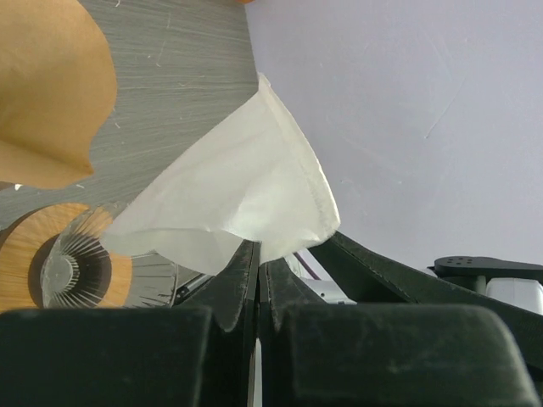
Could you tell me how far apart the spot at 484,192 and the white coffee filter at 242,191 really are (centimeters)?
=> 63.1 cm
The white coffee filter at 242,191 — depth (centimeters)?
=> 16.4 cm
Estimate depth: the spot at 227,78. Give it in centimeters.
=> 67.2 cm
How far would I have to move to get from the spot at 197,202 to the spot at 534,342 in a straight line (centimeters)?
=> 14.7 cm
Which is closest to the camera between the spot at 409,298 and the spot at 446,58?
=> the spot at 409,298
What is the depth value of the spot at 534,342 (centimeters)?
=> 14.0 cm
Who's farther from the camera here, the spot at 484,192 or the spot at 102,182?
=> the spot at 484,192
